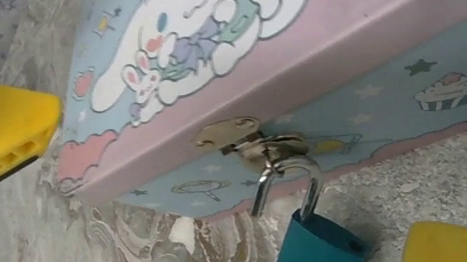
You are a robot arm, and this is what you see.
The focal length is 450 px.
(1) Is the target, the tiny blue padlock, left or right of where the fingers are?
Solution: right
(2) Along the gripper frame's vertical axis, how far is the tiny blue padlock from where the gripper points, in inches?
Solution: down by 1.5
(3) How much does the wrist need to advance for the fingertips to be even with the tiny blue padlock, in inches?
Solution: 1.3
